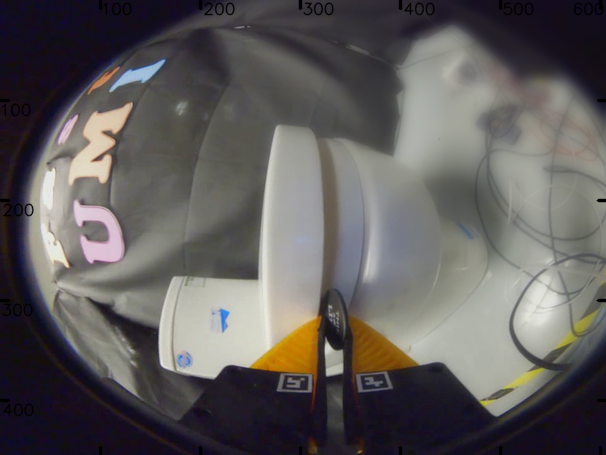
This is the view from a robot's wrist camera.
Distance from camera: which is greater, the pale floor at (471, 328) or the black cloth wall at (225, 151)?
It's the black cloth wall.
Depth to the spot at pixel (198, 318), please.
It's 39 centimeters away.
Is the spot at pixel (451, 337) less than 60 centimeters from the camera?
yes
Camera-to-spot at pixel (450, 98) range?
36 centimeters from the camera.
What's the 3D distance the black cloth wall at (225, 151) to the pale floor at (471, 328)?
Somewhere around 85 centimeters.
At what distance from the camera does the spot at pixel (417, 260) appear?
Maybe 14 centimeters.
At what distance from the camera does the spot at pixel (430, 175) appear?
Approximately 47 centimeters.
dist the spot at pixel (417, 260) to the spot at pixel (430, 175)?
Looks like 45 centimeters.
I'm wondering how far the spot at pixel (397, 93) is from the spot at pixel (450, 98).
26 centimeters or so.
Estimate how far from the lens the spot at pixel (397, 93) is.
It's about 55 centimeters away.
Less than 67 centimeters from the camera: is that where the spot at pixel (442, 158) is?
yes
